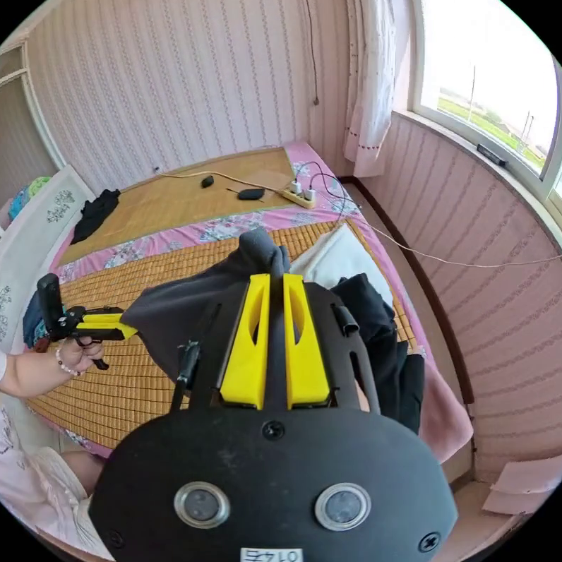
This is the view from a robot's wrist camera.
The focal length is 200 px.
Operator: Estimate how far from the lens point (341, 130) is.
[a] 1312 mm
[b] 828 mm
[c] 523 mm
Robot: [a]
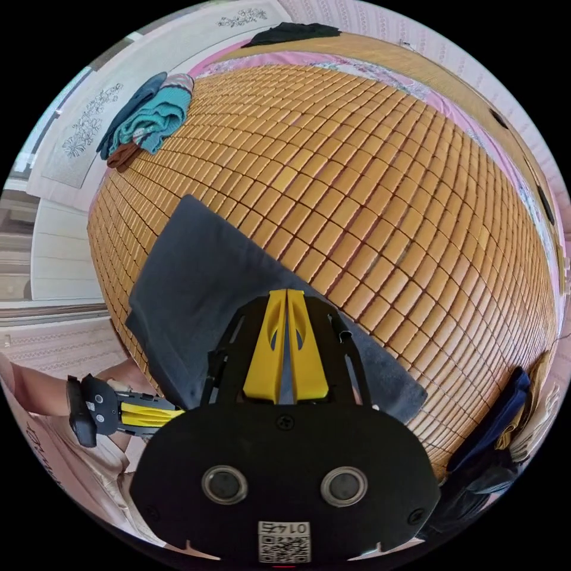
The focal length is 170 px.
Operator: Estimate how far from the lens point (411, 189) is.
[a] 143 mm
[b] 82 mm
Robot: [a]
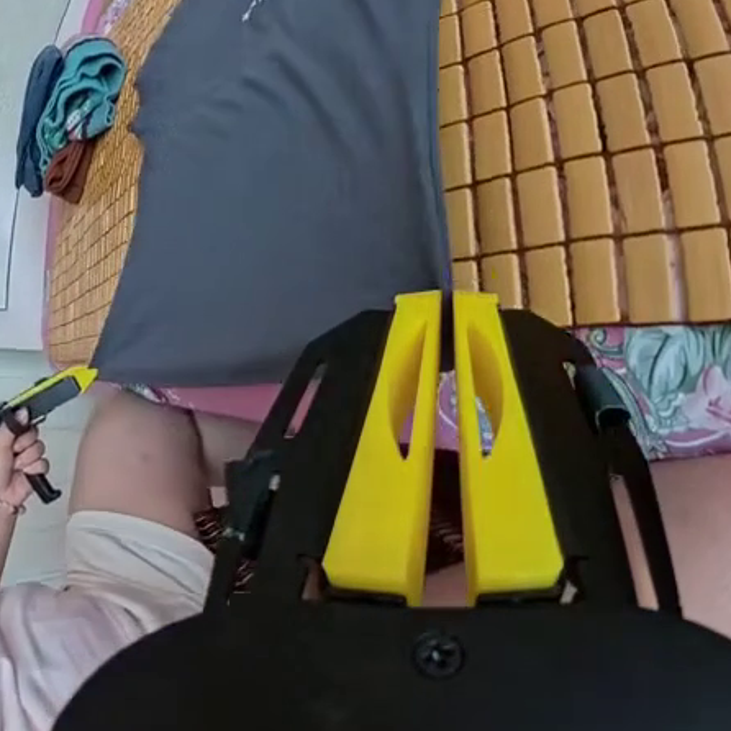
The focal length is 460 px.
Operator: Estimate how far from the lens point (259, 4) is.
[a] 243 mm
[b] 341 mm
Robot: [b]
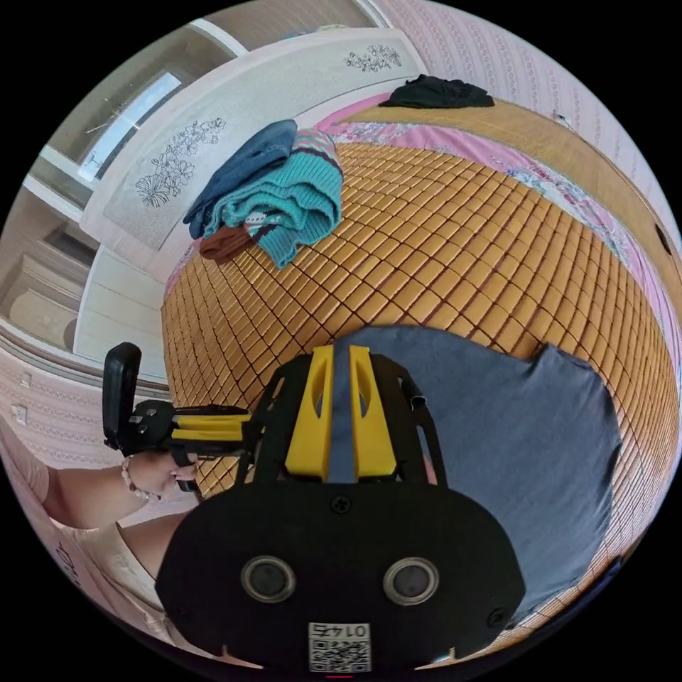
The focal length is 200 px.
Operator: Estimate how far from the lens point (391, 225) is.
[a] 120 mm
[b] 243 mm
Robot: [b]
